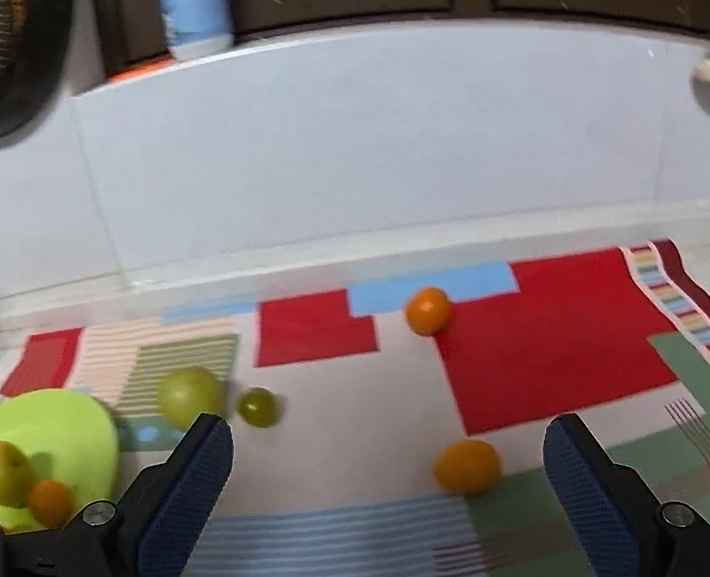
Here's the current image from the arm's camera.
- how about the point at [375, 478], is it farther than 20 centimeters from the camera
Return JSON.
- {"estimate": true}
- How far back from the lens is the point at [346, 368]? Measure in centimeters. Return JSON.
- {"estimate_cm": 37.2}
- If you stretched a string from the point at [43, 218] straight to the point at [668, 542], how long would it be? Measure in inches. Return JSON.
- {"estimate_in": 21.1}
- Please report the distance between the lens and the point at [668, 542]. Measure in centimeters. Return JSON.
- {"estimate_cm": 5.7}
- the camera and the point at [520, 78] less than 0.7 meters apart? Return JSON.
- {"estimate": true}
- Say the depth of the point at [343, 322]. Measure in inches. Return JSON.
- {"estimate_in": 16.4}
